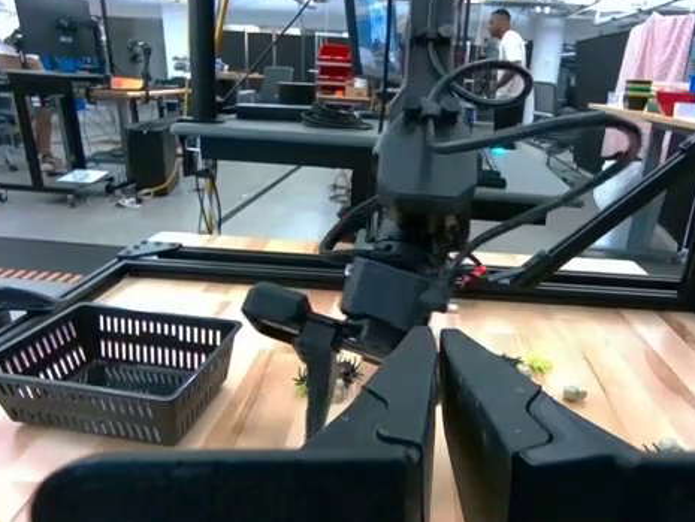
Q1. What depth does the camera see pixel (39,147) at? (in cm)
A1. 398.0 centimetres.

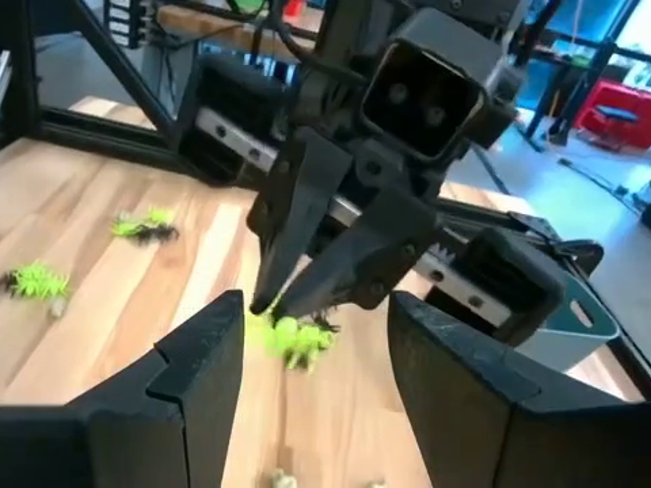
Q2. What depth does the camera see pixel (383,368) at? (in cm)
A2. 38.6 centimetres.

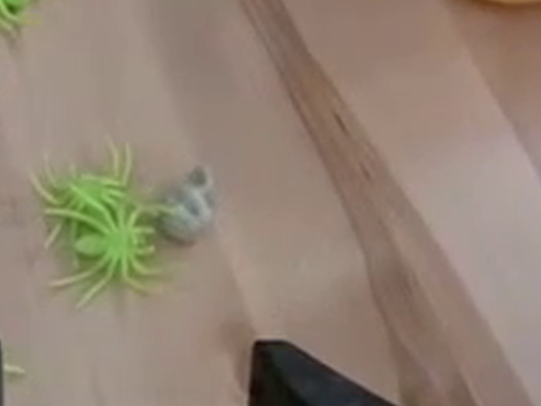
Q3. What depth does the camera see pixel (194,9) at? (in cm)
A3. 26.3 centimetres.

